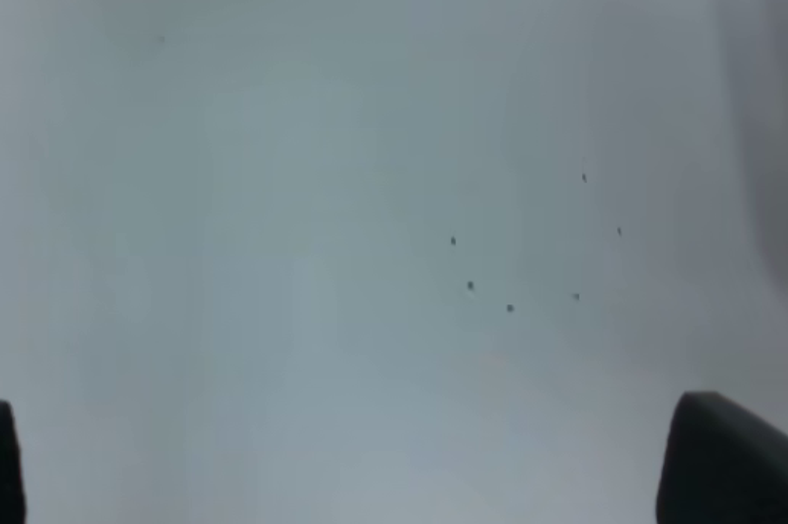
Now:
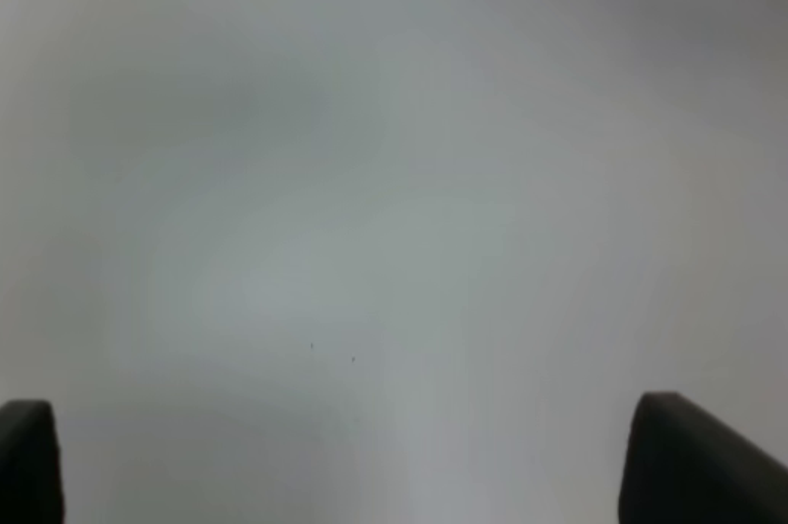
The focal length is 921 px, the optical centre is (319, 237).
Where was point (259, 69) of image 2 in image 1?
[363, 465]
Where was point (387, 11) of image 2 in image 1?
[470, 390]
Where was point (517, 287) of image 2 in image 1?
out of view
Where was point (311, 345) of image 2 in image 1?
out of view
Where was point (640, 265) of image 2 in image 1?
out of view
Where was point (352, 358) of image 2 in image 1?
out of view
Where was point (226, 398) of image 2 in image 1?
out of view
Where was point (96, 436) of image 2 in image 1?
out of view
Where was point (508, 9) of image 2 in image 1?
[581, 378]
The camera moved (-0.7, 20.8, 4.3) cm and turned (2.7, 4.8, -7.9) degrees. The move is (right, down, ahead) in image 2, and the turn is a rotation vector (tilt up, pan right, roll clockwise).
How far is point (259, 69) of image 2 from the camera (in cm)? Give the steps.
Same point in image 1: (363, 465)
Lens distortion: small
Corrected for the turn = (363, 465) rotated by (-2.7, -4.8, 7.9) degrees = (251, 510)
Disparity in y = 510 - 69 = 441 px
Pixels from centre = 510 - 237 = 273 px
Depth = (focal length * move down - pixels from centre * move ahead) / disparity = (921 * 20.8 - 273 * 4.3) / 441 = (19156.8 - 1173.9) / 441 = 17982.9 / 441 = 40.8 cm
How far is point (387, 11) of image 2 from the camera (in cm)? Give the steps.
Same point in image 1: (470, 390)
Lens distortion: small
Corrected for the turn = (470, 390) rotated by (-2.7, -4.8, 7.9) degrees = (368, 447)
Disparity in y = 447 - 11 = 436 px
Pixels from centre = 447 - 237 = 210 px
Depth = (focal length * move down - pixels from centre * move ahead) / disparity = (921 * 20.8 - 210 * 4.3) / 436 = (19156.8 - 903) / 436 = 18253.8 / 436 = 41.9 cm
